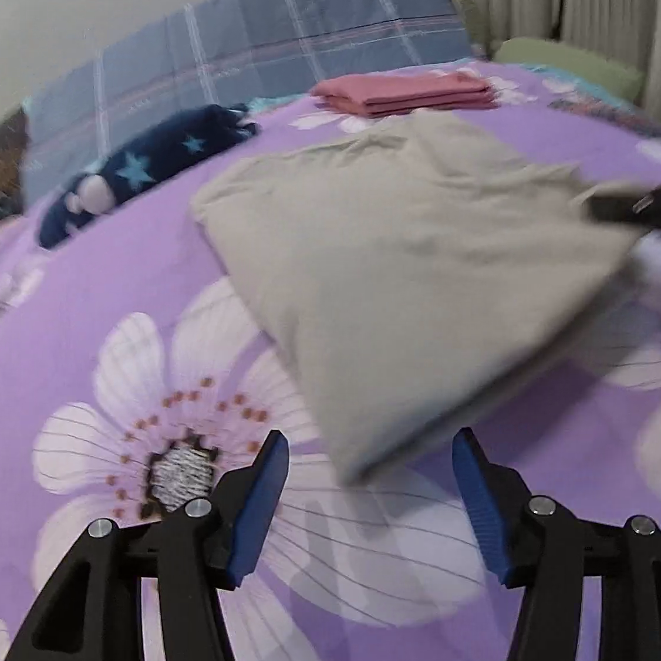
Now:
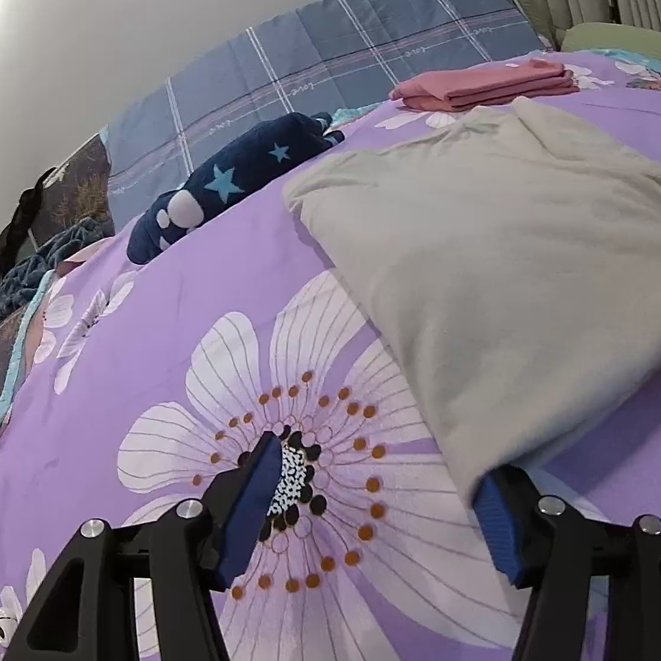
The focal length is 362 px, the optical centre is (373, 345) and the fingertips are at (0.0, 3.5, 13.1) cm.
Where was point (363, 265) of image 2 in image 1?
[255, 272]
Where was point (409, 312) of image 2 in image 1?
[295, 319]
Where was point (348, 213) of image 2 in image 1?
[249, 222]
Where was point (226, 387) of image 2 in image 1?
[132, 388]
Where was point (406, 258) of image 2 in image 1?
[296, 267]
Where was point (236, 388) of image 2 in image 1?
[142, 390]
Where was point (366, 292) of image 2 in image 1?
[256, 299]
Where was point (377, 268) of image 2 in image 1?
[266, 275]
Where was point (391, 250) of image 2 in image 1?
[284, 259]
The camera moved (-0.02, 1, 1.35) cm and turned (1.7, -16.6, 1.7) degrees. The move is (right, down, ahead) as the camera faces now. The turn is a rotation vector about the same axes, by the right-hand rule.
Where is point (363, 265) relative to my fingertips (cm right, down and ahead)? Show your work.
Match in image 1: (255, 272)
Lens distortion: too large to triangulate
Depth by eye ≈ 16.8 cm
Right of the camera = (x - centre x) * depth / focal length = (363 - 373) * 16.8 / 362 = -0.5 cm
Down from the camera = (y - centre y) * depth / focal length = (265 - 345) * 16.8 / 362 = -3.7 cm
From the fingertips = (right, down, depth) - fingertips = (-0.5, -3.7, 16.8) - (0.0, 3.5, 13.1) = (-0.5, -7.2, 3.7) cm
Would the fingertips close on that exact spot? no
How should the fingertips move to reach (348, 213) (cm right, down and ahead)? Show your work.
Match in image 1: (249, 222)
Lens distortion: too large to triangulate
Depth by eye ≈ 20.7 cm
Right of the camera ≈ -1.4 cm
Down from the camera ≈ -7.9 cm
From the fingertips = (right, down, depth) - fingertips = (-1.4, -7.9, 20.7) - (0.0, 3.5, 13.1) = (-1.4, -11.4, 7.6) cm
Would the fingertips close on that exact spot? no
